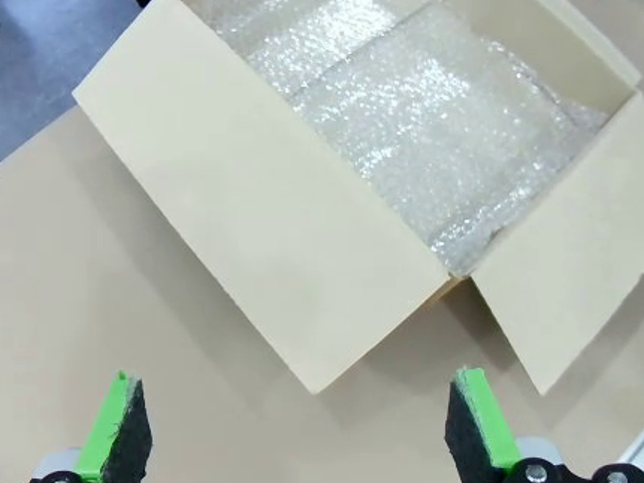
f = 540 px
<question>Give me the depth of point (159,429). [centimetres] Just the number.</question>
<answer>40.8</answer>
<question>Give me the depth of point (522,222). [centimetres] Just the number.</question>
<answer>36.4</answer>
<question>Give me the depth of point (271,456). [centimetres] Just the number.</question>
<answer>40.7</answer>
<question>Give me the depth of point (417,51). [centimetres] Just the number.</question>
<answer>52.1</answer>
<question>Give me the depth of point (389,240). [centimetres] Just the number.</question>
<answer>36.2</answer>
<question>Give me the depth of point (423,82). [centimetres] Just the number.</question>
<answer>51.0</answer>
